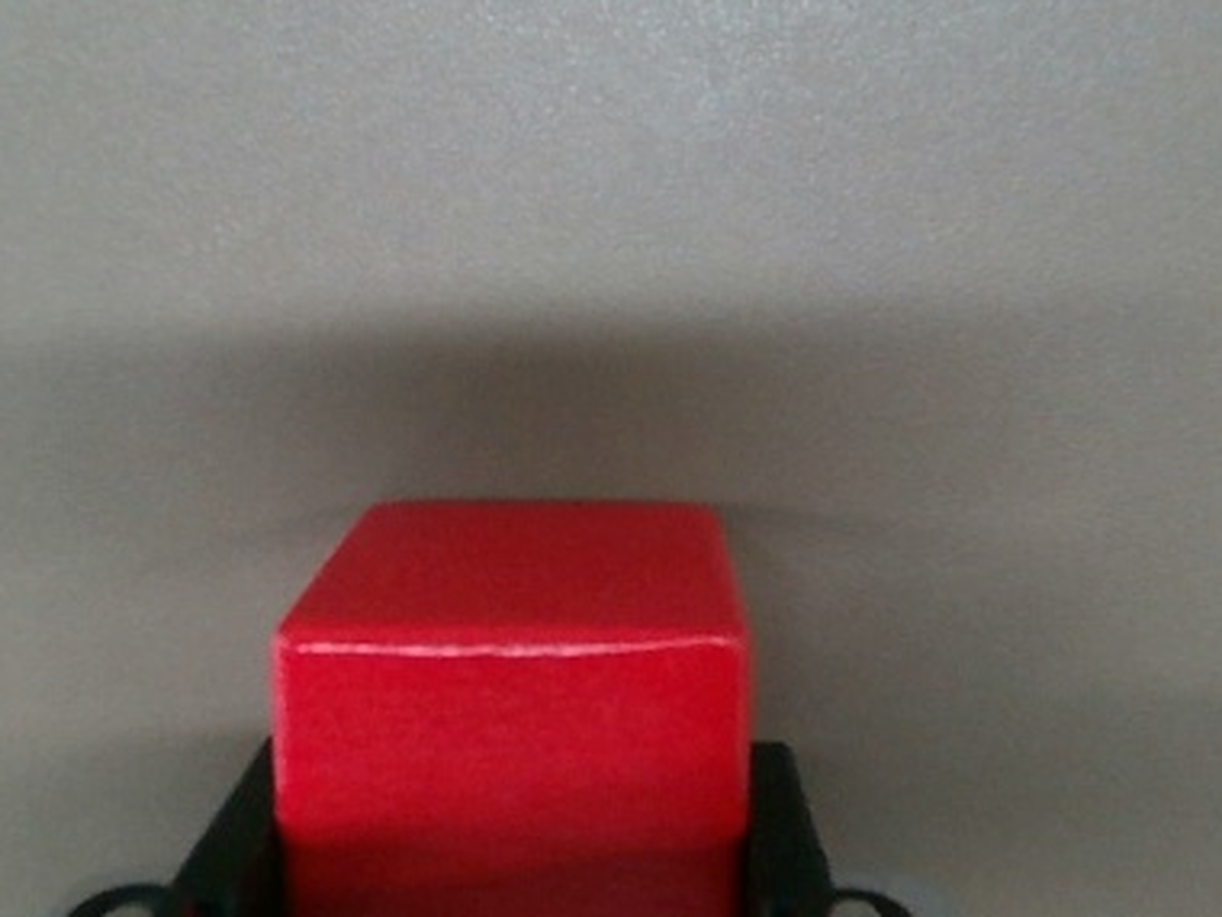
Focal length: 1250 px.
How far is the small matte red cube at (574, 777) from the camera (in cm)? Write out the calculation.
Actual size ≈ 4.8 cm
Opposite edges: (278, 777), (744, 777)
Apparent size = 744 − 278 = 466 px
Depth = focal length × actual size / apparent size = 1250 × 4.8 / 466 = 12.9 cm
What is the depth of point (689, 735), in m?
0.128
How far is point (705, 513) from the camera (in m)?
0.164
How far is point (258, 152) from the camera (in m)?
0.161
